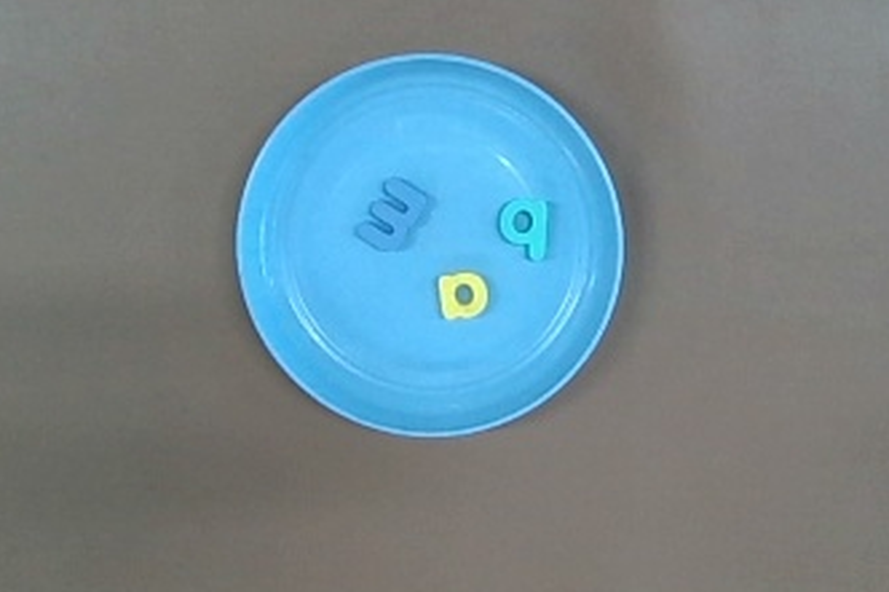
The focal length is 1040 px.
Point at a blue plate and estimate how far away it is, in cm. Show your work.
Location: (344, 352)
Edges: (236, 245), (625, 245)
Size in pixels = 625 - 236 = 389 px
Physical size ~ 19.9 cm
Depth = focal length * physical size / size in pixels = 1040 * 19.9 / 389 = 53.2 cm
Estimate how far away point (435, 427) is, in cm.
54.8
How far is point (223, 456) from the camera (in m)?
0.57
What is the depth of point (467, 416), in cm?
54.9
